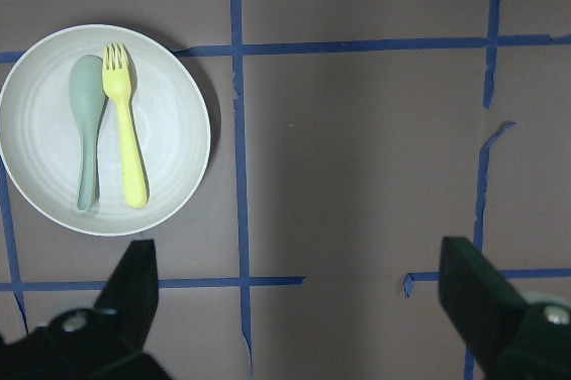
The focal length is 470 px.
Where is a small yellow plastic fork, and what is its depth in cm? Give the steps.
Pixel: (116, 81)
Edge pixels: (111, 43), (135, 207)
Span in the image = sqrt((135 - 111)**2 + (207 - 43)**2) = 166 px
Real span ~ 15.9 cm
Distance from the camera = focal length * real span / span in the image = 470 * 15.9 / 166 = 45.0 cm
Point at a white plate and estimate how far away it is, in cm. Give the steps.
Pixel: (37, 136)
Edge pixels: (103, 25), (103, 234)
Span in the image = 234 - 25 = 209 px
Real span ~ 19.8 cm
Distance from the camera = focal length * real span / span in the image = 470 * 19.8 / 209 = 44.5 cm
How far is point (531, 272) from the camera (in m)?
0.493
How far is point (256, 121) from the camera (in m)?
0.464
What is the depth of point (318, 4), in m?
0.441
